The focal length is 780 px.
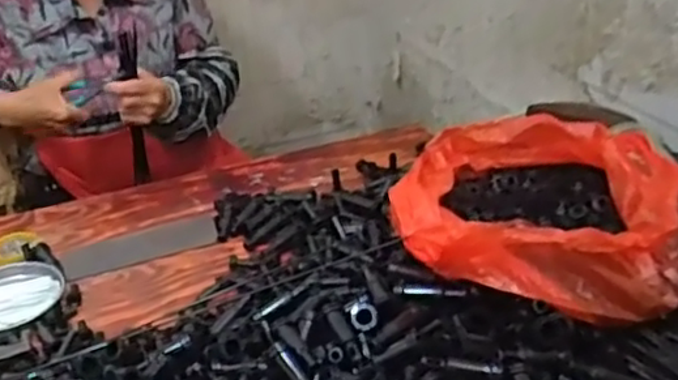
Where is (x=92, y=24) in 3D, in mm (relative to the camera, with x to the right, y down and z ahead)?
(-437, -294, 1352)

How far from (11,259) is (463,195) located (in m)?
0.580

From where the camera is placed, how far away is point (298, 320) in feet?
2.427

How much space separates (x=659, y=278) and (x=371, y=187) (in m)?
0.413

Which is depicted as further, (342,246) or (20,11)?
(20,11)

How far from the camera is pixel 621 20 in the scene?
1.132 metres

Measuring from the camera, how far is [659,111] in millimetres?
1094

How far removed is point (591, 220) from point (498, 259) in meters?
0.158

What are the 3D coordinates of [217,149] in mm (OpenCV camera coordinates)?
(-240, -79, 1515)

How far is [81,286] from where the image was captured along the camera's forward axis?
0.913 meters

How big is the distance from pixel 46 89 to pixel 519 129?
723mm

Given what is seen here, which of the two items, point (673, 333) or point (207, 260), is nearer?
point (673, 333)

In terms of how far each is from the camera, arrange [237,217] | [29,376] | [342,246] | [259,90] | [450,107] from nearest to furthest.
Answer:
[29,376] → [342,246] → [237,217] → [450,107] → [259,90]

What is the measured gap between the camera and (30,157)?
153.4cm

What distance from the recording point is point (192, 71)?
140.5 centimetres

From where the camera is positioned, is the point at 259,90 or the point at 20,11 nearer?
the point at 20,11

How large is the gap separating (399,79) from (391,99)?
0.361 ft

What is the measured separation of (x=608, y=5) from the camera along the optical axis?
115.2 cm

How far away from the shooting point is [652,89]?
109.6 cm

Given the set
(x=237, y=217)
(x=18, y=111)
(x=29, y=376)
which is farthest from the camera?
(x=18, y=111)

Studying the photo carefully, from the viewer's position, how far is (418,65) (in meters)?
1.807

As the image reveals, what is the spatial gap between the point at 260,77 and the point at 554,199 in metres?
1.319

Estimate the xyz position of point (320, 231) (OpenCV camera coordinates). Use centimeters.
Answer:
(-2.4, 5.2, 95.6)
